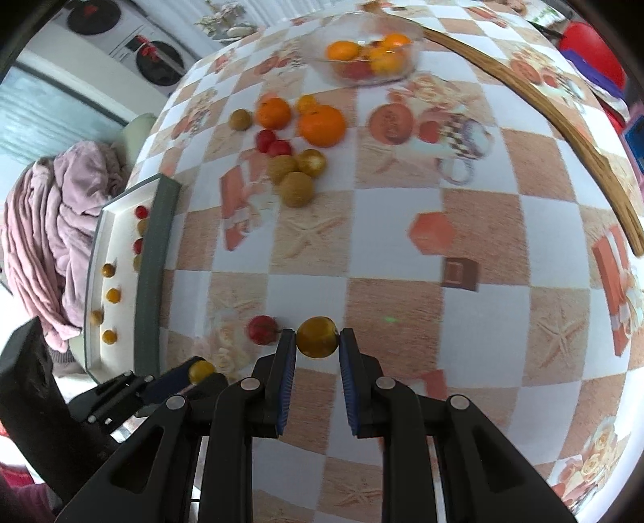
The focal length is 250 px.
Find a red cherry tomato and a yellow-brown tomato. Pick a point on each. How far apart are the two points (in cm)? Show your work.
Red cherry tomato: at (263, 330), depth: about 16.5 cm
Yellow-brown tomato: at (317, 336), depth: about 11.8 cm
Difference in the image plane: about 3.8 cm
Depth difference = 16.5 - 11.8 = 4.7 cm
Total distance = sqrt(difference in the image plane^2 + depth difference^2) = sqrt(3.8^2 + 4.7^2) = 6.0 cm
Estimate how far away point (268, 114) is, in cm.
19.6
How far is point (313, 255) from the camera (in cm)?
17.8
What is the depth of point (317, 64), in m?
0.178
